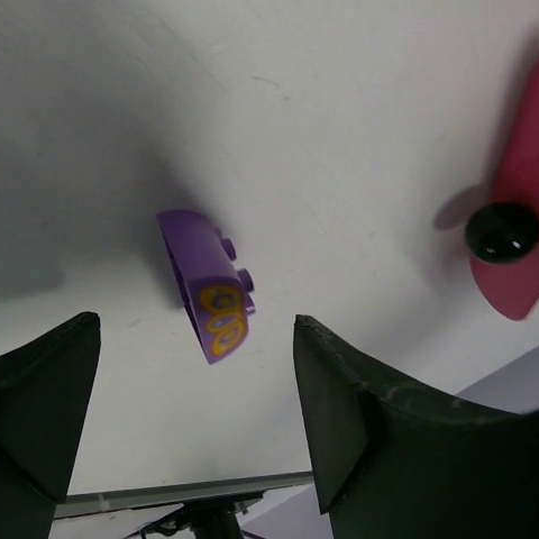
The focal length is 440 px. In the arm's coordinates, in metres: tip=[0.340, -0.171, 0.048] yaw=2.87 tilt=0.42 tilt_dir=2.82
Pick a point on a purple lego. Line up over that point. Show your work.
Purple lego: at (215, 291)
Spot straight below the gripper: (191, 316)
Error right in the picture ≈ 0.009 m
Error up in the picture ≈ 0.011 m
Picture right, in the arm's axes = (cos(yaw), sin(yaw)) = (cos(2.87), sin(2.87)) = (-0.963, 0.268)
Picture up, in the arm's axes = (-sin(yaw), cos(yaw)) = (-0.268, -0.963)
Move = error right · picture right + error up · picture up = 0.009 · (-0.963, 0.268) + 0.011 · (-0.268, -0.963) = (-0.012, -0.008) m
Goal = tip + move = (0.340, -0.171) + (-0.012, -0.008) = (0.328, -0.179) m
Distance to move = √((-0.012)² + (-0.008)²) = 0.014 m
Lined up before the move (within 0.02 m)? 0.014 < 0.02, so yes
